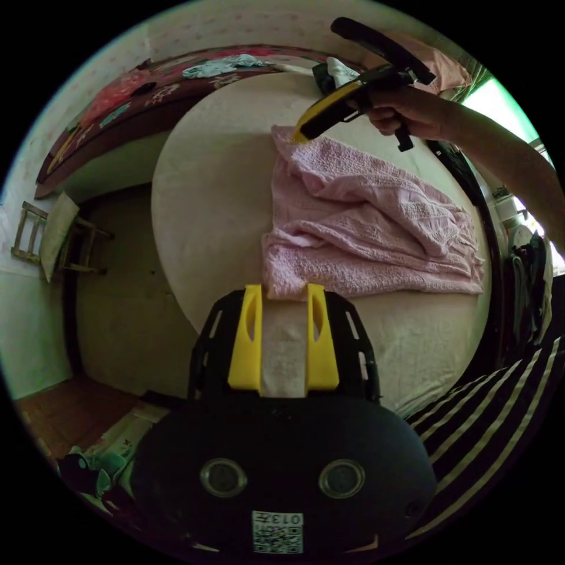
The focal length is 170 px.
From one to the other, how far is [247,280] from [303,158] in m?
0.174

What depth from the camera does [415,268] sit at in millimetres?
190

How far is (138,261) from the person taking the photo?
2.474ft

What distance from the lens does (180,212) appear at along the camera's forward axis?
0.521ft

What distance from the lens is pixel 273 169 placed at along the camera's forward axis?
7.09 inches

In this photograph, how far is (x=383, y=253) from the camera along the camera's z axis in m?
0.174

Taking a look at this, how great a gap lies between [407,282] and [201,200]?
0.900 feet

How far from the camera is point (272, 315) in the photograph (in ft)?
0.549

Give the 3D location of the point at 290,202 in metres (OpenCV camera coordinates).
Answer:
(0.006, -0.099, 0.178)

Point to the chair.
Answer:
(56, 238)

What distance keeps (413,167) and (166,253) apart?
0.475 m

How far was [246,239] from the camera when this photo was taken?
169mm

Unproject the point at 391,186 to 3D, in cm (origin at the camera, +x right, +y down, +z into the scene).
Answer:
(14.0, -13.3, 16.9)

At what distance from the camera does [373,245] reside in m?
0.174

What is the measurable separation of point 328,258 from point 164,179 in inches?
9.34
